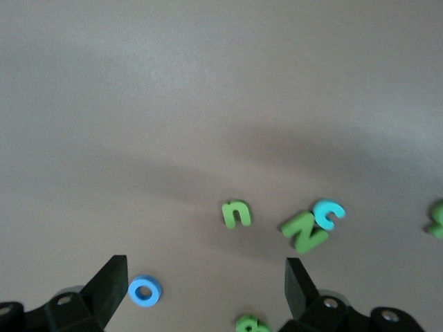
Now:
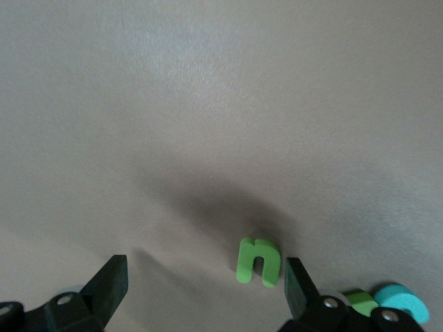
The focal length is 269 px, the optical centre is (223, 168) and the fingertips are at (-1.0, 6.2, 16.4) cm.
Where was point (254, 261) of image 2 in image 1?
[233, 213]
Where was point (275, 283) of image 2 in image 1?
[250, 224]
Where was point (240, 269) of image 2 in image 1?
[227, 220]
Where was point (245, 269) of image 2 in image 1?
[229, 220]
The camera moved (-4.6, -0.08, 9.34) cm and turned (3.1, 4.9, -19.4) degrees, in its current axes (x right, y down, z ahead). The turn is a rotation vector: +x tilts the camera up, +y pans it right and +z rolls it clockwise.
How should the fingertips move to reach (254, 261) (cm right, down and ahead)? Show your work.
Same point in image 1: (233, 213)
Lens distortion: small
Without the rotation = (233, 213) rotated by (-3.1, -4.9, 19.4) degrees = (192, 225)
Disparity in x = 192 − 254 = -62 px
Pixels from centre = 192 − 223 = -31 px
Depth = (focal length × move right − pixels from centre × move ahead) ÷ disparity = (269 × (-4.6) − (-31) × 9.34) ÷ (-62) = (-1237.4 − (-289.54)) ÷ (-62) = -947.86 ÷ (-62) = 15.3 cm
Right of the camera = (x − centre x) × depth ÷ focal length = (254 − 223) × 15.3 ÷ 269 = 1.8 cm
Down from the camera = (y − centre y) × depth ÷ focal length = (261 − 168) × 15.3 ÷ 269 = 5.3 cm
Offset = (right, down, depth) − fingertips = (1.8, 5.3, 15.3) − (-1.0, 6.2, 16.4) = (2.8, -0.9, -1.1) cm
Between the fingers? maybe
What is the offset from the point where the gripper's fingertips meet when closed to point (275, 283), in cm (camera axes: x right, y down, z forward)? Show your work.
Same point in image 1: (250, 224)
Lens distortion: small
Without the rotation = (250, 224) rotated by (-3.1, -4.9, 19.4) degrees = (205, 241)
Disparity in x = 205 − 275 = -70 px
Pixels from centre = 205 − 223 = -18 px
Depth = (focal length × move right − pixels from centre × move ahead) ÷ disparity = (269 × (-4.6) − (-18) × 9.34) ÷ (-70) = (-1237.4 − (-168.12)) ÷ (-70) = -1069.28 ÷ (-70) = 15.3 cm
Right of the camera = (x − centre x) × depth ÷ focal length = (275 − 223) × 15.3 ÷ 269 = 3.0 cm
Down from the camera = (y − centre y) × depth ÷ focal length = (283 − 168) × 15.3 ÷ 269 = 6.5 cm
Offset = (right, down, depth) − fingertips = (3.0, 6.5, 15.3) − (-1.0, 6.2, 16.4) = (4.0, 0.3, -1.1) cm
Between the fingers? maybe
